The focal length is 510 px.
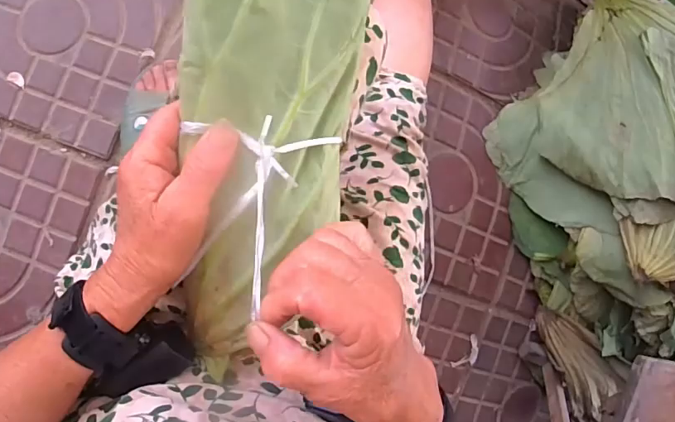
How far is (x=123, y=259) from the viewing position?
0.280m

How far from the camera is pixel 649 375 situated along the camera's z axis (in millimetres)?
517

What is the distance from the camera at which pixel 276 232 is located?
0.991 feet

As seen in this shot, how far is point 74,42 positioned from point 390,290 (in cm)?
57.2

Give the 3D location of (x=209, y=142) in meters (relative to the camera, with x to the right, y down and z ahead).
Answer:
(-0.071, -0.038, 0.279)

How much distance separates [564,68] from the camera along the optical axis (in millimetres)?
786

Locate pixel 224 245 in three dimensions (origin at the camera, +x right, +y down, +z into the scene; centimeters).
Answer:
(-6.7, 2.1, 30.2)

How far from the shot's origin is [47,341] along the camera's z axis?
10.68 inches

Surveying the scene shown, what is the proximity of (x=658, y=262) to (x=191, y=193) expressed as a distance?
2.280 feet

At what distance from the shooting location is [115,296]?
0.275 metres

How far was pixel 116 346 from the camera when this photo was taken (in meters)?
0.291

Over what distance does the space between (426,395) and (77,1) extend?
64.7 cm

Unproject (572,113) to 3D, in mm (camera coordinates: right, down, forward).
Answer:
(381, -150, 748)

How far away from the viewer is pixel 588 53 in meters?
0.759

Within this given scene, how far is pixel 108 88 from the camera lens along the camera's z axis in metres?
0.617
